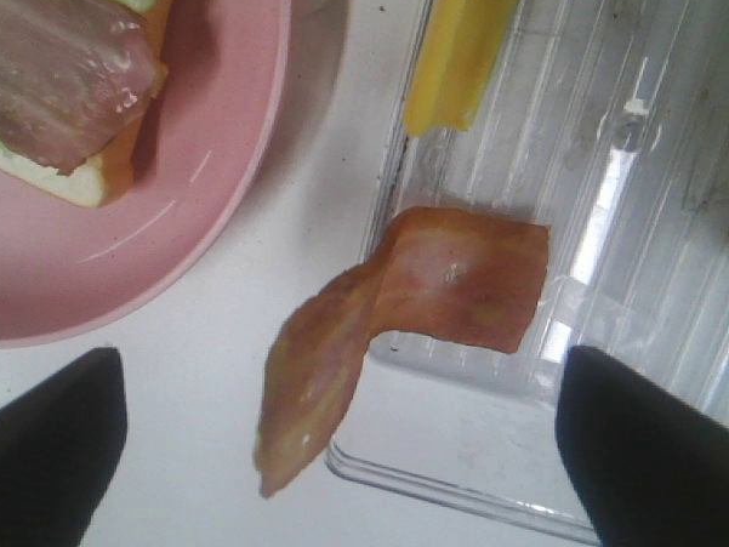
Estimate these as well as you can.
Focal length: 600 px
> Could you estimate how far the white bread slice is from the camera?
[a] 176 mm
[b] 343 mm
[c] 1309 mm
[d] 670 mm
a
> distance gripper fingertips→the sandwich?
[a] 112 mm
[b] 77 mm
a
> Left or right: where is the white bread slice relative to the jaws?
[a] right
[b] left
b
